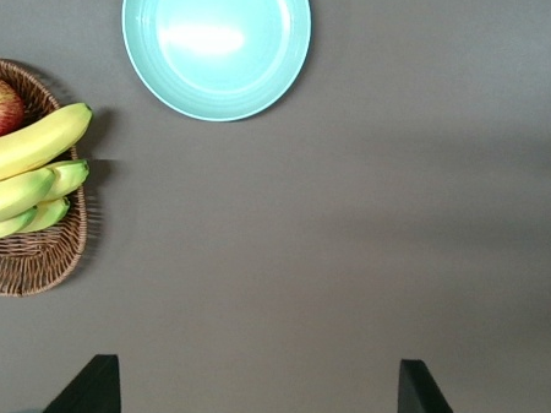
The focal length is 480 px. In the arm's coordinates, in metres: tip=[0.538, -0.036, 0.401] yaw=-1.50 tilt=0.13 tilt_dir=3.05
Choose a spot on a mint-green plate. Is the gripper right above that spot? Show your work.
Mint-green plate: pixel (217, 11)
Where the gripper would land: (288, 186)
Gap right in the picture ≈ -0.071 m
Gap up in the picture ≈ 0.195 m
Picture right, in the arm's axes = (cos(yaw), sin(yaw)) = (cos(-1.50), sin(-1.50)) = (0.071, -0.997)
Picture up, in the arm's axes = (-sin(yaw), cos(yaw)) = (0.997, 0.071)
Move = gap right × picture right + gap up × picture up = -0.071 × (0.071, -0.997) + 0.195 × (0.997, 0.071) = (0.189, 0.085) m
Target = tip + move = (0.538, -0.036) + (0.189, 0.085) = (0.727, 0.049) m
Distance to move = √(0.189² + 0.085²) = 0.207 m
Lined up (within 0.02 m)? 0.207 ≥ 0.02, so no
